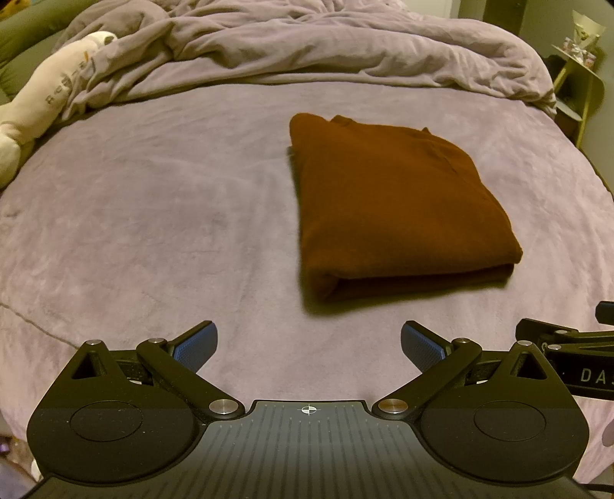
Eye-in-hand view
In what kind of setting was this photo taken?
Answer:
On a bed in a bedroom
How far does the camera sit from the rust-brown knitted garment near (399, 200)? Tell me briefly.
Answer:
Around 246 mm.
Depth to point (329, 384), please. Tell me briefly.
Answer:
Looks like 204 mm.
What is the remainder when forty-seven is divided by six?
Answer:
The remainder when forty-seven is divided by six is five.
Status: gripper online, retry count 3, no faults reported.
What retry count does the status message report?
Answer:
3 retries
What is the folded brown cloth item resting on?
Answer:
The folded brown cloth item is resting on a pale, pinkish-grey bed cover.
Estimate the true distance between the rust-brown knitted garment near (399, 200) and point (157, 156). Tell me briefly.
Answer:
Best guess: 363 mm.
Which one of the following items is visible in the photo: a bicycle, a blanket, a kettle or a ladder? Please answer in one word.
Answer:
Blanket
